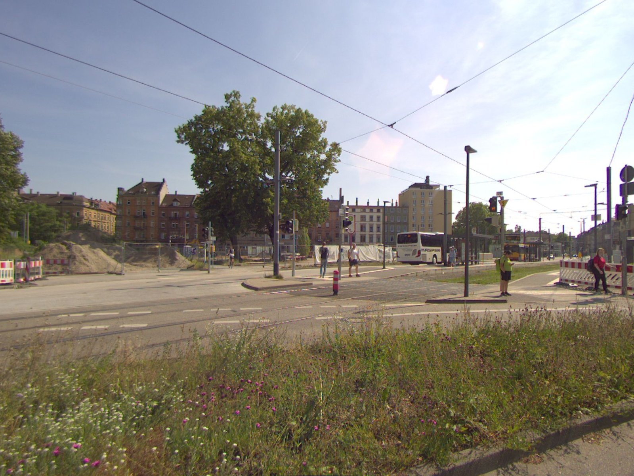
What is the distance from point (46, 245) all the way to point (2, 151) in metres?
10.7

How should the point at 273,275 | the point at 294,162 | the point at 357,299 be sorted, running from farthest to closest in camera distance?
the point at 294,162 > the point at 273,275 > the point at 357,299

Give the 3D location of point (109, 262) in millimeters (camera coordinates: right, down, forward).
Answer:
(-15882, 1835, 30025)

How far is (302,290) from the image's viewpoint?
13.9 meters

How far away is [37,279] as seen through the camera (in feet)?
62.9

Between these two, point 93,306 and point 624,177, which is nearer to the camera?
point 93,306

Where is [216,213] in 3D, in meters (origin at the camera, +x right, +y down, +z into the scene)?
(-12.30, -2.87, 47.70)

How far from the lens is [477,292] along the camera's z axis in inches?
495

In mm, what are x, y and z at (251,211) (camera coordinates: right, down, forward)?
(-8309, -3208, 49196)

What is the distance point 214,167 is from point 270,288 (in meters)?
34.7

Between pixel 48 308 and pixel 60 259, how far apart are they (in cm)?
1870

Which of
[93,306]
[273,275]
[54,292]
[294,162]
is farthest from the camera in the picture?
[294,162]

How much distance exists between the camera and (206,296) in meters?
12.4

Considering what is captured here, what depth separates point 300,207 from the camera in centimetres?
5246

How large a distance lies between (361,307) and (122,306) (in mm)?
6014

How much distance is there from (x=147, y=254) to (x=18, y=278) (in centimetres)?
1946

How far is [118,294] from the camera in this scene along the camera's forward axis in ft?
40.7

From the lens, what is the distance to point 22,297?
461 inches

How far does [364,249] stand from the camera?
42.2 metres

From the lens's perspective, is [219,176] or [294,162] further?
[294,162]

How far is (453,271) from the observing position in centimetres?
2556

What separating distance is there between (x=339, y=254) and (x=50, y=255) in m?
24.1

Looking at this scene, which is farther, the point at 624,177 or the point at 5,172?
the point at 5,172
